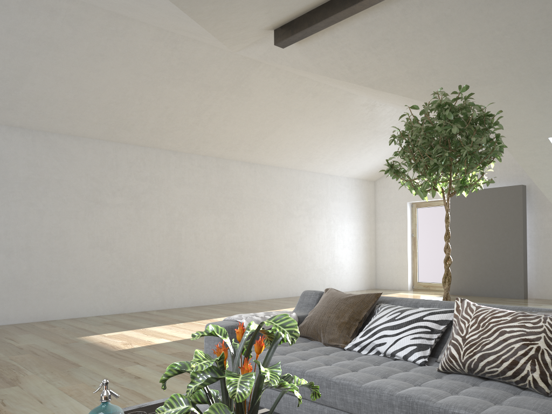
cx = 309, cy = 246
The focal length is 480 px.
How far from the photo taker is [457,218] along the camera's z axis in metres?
10.3

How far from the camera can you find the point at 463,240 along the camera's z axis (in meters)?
10.2

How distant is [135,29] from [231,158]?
3673 mm

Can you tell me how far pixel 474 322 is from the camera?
215cm

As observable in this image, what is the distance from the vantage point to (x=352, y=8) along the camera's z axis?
4.93 metres

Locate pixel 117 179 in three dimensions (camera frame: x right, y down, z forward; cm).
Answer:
(-309, -108, 773)

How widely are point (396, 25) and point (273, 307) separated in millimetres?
4945

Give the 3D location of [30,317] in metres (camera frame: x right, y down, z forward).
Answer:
(-3.98, 1.02, 6.84)

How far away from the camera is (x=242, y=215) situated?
31.0ft

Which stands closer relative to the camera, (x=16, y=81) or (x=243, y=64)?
(x=16, y=81)

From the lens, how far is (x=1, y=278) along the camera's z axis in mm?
6596

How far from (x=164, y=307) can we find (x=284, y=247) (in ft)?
9.69

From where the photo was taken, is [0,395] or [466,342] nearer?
[466,342]

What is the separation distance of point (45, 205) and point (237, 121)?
3247 millimetres

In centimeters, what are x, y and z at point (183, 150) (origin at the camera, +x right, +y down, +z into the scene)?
(-223, -171, 850)

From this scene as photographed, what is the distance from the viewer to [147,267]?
8.06 meters

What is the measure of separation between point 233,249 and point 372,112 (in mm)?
3715

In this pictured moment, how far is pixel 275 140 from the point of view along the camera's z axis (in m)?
9.02

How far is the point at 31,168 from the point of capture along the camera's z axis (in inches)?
271

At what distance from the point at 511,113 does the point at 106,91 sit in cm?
544

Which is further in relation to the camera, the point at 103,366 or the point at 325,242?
the point at 325,242

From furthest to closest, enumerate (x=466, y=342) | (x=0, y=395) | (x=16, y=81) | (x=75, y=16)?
(x=16, y=81)
(x=75, y=16)
(x=0, y=395)
(x=466, y=342)

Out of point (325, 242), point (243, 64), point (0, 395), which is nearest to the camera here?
point (0, 395)
